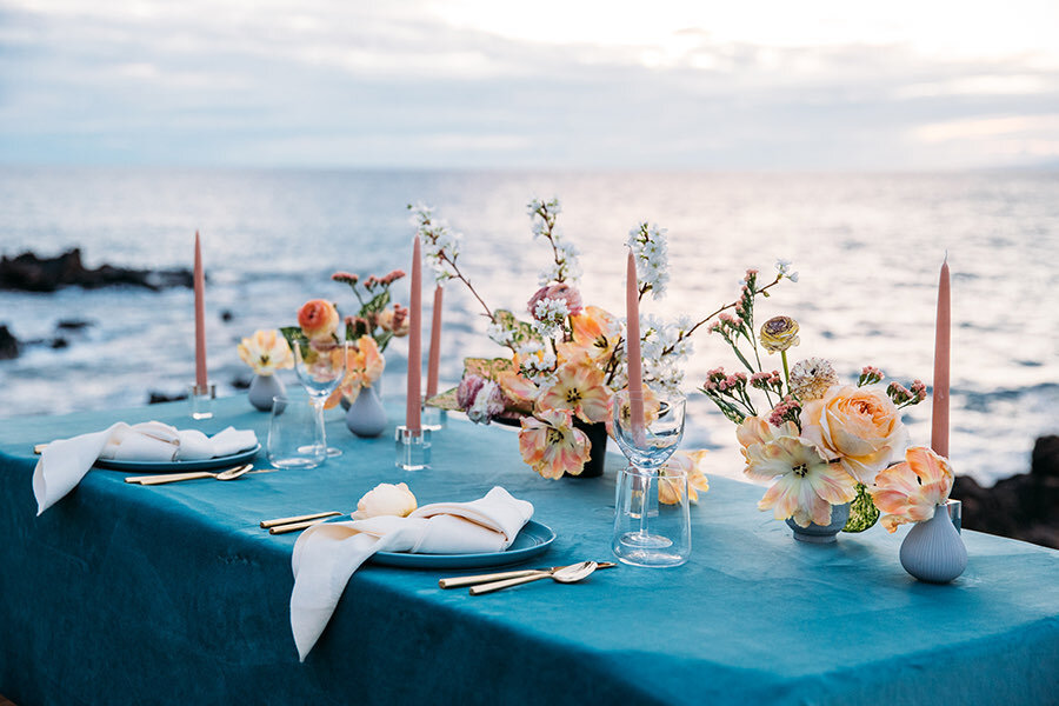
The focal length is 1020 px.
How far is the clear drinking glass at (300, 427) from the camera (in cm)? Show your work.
Edges: (299, 395), (299, 469)
True size ≈ 13.7 cm
Size in the image = 469 - 395 = 74 px
Depth = focal length × true size / size in the image = 1020 × 13.7 / 74 = 188.8 cm
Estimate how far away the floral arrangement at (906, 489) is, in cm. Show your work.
Edges: (880, 522), (949, 464)
True size ≈ 11.5 cm
Size in the image = √((949 - 880)² + (522 - 464)²) = 90 px
Depth = focal length × true size / size in the image = 1020 × 11.5 / 90 = 130.3 cm
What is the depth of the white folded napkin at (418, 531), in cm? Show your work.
Edges: (291, 632), (528, 501)
True size ≈ 34.7 cm
Size in the image = √((528 - 291)² + (632 - 501)²) = 271 px
Depth = focal length × true size / size in the image = 1020 × 34.7 / 271 = 130.6 cm
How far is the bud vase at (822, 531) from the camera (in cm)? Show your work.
Edges: (785, 522), (850, 503)
True size ≈ 9.6 cm
Size in the image = √((850 - 785)² + (522 - 503)²) = 68 px
Depth = focal length × true size / size in the image = 1020 × 9.6 / 68 = 144.0 cm
